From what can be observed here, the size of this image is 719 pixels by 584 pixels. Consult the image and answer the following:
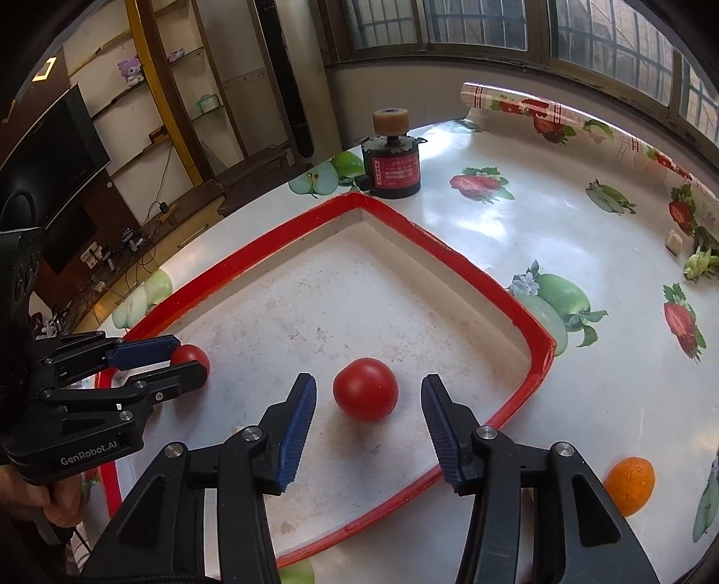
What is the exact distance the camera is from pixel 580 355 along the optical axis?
14.1cm

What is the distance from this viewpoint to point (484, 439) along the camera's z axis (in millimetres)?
73

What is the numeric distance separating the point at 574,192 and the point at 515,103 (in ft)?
0.531

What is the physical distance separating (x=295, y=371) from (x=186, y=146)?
6.421 feet

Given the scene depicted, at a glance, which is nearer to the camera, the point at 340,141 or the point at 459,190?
the point at 459,190

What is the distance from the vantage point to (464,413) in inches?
3.53

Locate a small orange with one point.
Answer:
[629, 484]

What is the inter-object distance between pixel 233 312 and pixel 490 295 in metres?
0.190

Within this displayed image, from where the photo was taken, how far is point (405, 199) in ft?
0.879

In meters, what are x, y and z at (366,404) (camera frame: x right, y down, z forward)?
(0.000, 0.046, 0.129)

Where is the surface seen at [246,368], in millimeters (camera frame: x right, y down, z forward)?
(-82, 40, 173)

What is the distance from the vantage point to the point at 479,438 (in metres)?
0.073

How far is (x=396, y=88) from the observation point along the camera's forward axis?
3.921ft

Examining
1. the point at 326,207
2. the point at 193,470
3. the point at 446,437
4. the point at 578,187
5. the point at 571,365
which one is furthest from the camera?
the point at 578,187

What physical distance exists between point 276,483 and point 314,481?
7.9cm

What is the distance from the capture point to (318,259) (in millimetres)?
225

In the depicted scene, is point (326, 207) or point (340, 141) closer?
point (326, 207)

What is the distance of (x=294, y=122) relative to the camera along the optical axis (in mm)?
1449
